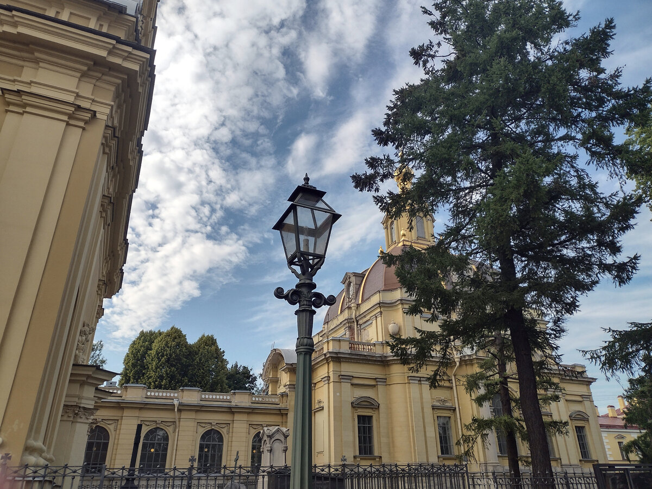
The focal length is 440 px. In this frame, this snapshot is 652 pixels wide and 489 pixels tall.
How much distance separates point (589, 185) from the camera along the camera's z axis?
11.5 metres

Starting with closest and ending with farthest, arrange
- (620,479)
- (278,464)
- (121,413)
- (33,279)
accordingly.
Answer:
(33,279) → (620,479) → (278,464) → (121,413)

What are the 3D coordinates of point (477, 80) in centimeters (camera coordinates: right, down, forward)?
(462, -500, 1323)

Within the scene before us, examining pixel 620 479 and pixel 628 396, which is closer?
pixel 620 479

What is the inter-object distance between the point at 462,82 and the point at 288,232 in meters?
10.1

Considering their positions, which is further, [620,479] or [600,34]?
[600,34]

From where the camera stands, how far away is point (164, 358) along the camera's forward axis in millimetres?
36594

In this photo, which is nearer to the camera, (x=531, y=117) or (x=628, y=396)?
(x=531, y=117)

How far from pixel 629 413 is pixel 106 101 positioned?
107 ft

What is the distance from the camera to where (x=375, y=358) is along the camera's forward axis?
28.4 metres

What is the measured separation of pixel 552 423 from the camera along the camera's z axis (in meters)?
16.7

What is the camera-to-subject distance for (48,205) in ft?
26.2

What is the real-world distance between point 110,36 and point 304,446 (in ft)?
29.4

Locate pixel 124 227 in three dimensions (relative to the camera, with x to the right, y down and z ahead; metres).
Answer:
(-7.42, -0.61, 16.00)

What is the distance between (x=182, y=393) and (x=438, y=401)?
1685 cm

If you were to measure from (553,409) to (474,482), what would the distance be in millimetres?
24652

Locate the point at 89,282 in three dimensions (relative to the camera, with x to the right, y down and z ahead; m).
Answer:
(-6.03, 0.96, 11.09)

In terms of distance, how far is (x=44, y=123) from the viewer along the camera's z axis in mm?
8438

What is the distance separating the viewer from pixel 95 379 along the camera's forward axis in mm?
12703

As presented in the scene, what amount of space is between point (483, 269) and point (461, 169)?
3.24 meters

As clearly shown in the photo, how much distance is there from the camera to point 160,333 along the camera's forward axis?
1515 inches

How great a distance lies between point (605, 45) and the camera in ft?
39.3

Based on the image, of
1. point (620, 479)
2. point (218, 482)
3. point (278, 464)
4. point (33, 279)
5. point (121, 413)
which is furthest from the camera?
point (121, 413)
